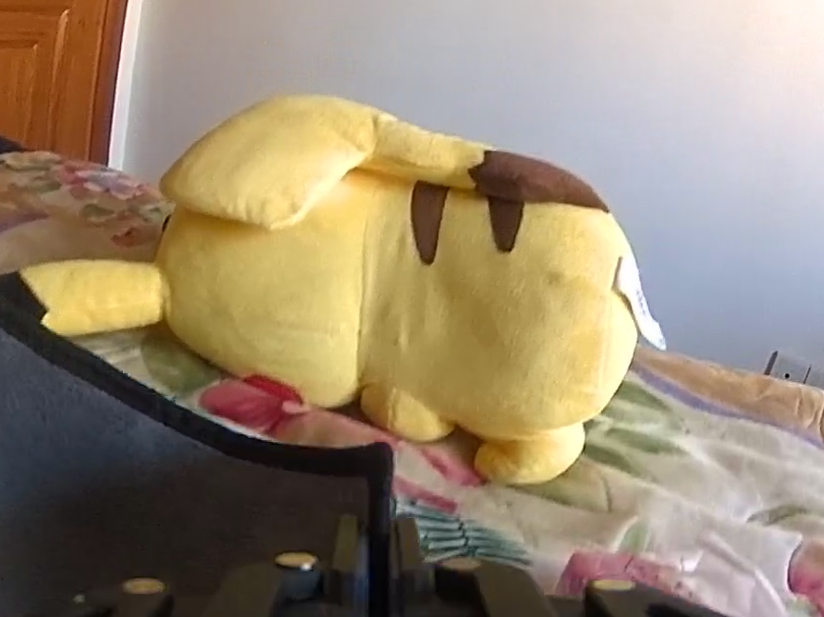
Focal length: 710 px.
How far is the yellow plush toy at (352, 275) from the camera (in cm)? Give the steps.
Real size ~ 21.7 cm
Endpoints: (310, 402), (404, 123)
Size in pixels = sqrt((404 - 310)**2 + (402 - 123)**2) = 294 px
Depth = focal length * real size / size in pixels = 710 * 21.7 / 294 = 52.4 cm
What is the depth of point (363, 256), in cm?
50.1
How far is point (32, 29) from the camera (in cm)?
137.7
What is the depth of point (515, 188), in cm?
47.8
